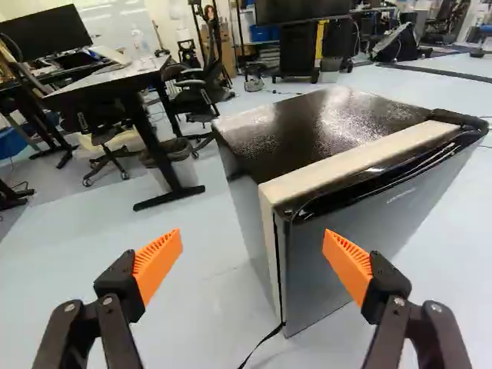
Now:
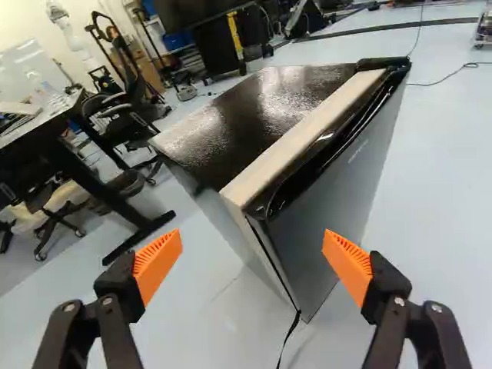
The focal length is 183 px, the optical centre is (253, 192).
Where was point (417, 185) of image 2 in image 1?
[454, 254]
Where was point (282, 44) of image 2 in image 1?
[364, 63]
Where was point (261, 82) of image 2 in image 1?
[329, 99]
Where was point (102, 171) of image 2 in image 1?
[159, 130]
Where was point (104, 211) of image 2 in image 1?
[151, 165]
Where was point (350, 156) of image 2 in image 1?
[390, 197]
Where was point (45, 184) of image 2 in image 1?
[113, 125]
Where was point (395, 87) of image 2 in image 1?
[462, 147]
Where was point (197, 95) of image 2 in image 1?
[262, 90]
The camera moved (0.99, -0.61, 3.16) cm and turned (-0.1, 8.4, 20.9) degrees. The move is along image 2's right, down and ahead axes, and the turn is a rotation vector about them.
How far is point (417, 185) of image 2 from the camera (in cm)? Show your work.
Match in image 1: (454, 254)
Lens distortion: too large to triangulate
Estimated depth: about 103.4 cm
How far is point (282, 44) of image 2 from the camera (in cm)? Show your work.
Match in image 1: (364, 63)
Lens distortion: small
With the camera's turn undone = (364, 63) rotated by (0.1, -8.4, -20.9) degrees = (282, 45)
Disparity in y = 45 - 44 = 1 px, too small to triangulate
Estimated depth: about 429.8 cm
